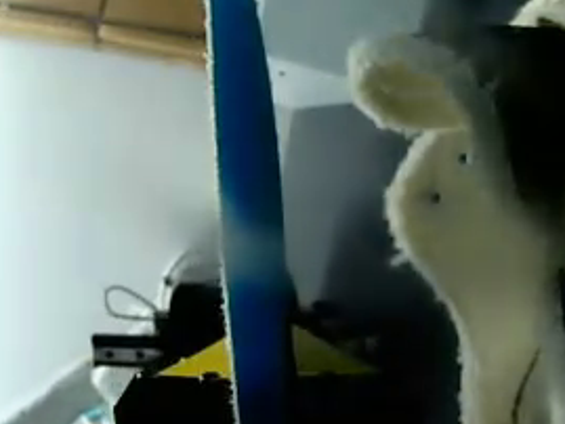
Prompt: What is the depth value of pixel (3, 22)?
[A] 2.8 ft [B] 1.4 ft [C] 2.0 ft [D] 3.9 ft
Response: [D] 3.9 ft

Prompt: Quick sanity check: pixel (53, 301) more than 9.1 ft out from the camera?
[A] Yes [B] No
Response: [B] No

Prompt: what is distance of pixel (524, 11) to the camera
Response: 0.4 ft.

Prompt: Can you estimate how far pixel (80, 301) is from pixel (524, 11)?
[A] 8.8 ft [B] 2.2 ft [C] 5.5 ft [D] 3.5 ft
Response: [C] 5.5 ft

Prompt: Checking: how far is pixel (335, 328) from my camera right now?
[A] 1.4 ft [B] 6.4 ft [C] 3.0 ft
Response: [A] 1.4 ft

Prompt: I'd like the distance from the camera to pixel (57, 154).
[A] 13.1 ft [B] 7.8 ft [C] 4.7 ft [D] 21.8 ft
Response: [C] 4.7 ft

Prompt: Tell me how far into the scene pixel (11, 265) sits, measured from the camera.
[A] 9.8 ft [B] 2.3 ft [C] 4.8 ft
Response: [C] 4.8 ft

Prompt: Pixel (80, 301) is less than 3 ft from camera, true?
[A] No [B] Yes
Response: [A] No

